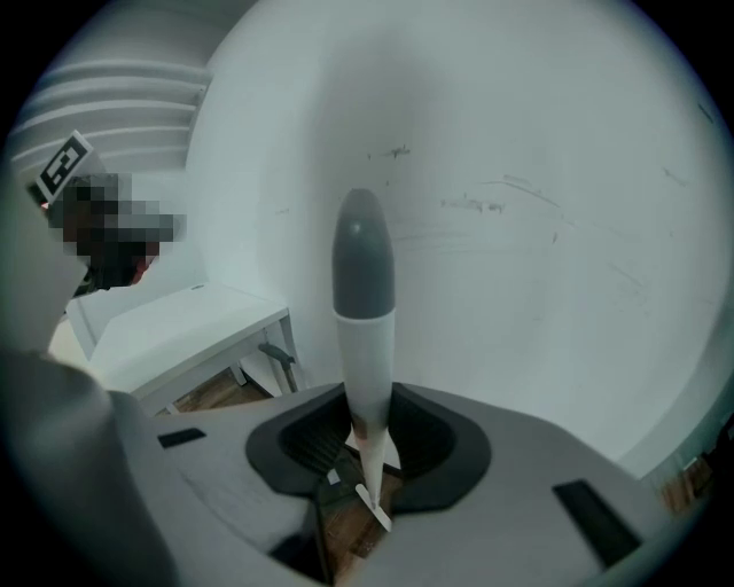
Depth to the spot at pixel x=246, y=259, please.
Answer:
0.511 m.
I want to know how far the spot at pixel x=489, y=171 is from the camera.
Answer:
0.173 m.
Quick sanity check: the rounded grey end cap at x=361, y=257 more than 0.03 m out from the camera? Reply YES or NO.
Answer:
YES.
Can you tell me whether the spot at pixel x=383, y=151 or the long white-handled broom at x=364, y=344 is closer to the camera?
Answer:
The long white-handled broom at x=364, y=344.
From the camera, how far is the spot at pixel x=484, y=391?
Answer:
0.270 m.
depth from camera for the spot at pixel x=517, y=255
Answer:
0.190 m.
